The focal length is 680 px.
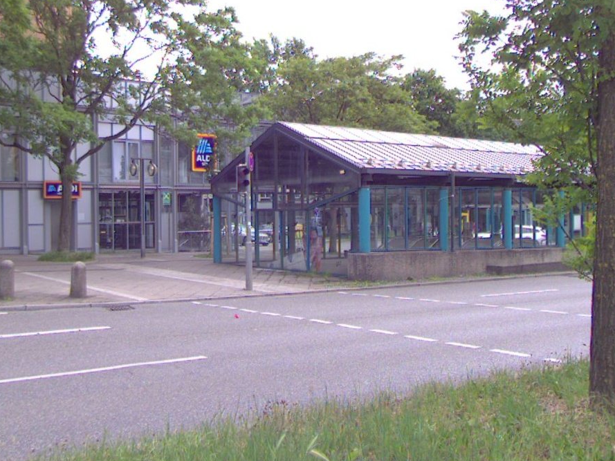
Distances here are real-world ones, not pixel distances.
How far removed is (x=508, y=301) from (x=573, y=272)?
875 centimetres

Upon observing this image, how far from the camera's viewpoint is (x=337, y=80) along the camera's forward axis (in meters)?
30.5

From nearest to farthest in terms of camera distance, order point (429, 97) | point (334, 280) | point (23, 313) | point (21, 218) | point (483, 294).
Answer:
1. point (23, 313)
2. point (483, 294)
3. point (334, 280)
4. point (21, 218)
5. point (429, 97)

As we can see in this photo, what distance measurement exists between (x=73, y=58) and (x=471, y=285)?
49.8ft

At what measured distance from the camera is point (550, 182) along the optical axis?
16.5 feet

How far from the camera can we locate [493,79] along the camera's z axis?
491cm

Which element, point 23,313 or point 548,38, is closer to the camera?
point 548,38

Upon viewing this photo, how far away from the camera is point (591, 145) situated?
4.55 m

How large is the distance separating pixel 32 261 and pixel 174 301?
10.5 metres

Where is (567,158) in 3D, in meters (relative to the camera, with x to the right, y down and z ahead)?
(1.74, -0.47, 4.80)

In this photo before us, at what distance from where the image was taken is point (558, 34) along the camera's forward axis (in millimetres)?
4264

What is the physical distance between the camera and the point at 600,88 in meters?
4.43

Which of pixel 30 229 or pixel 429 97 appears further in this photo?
pixel 429 97

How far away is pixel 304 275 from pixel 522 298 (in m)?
6.34

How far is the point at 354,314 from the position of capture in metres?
11.2

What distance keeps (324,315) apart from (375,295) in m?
3.39

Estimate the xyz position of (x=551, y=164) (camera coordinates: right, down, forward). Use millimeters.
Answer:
(1692, -448, 4972)

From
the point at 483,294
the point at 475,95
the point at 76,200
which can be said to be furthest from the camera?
the point at 76,200

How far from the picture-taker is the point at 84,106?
2484 cm

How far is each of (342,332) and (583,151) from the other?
5192 millimetres

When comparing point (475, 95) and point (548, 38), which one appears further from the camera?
point (475, 95)

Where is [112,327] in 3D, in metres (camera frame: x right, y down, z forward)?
(-2.80, 1.34, 9.58)

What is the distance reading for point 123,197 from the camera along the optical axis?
104 feet
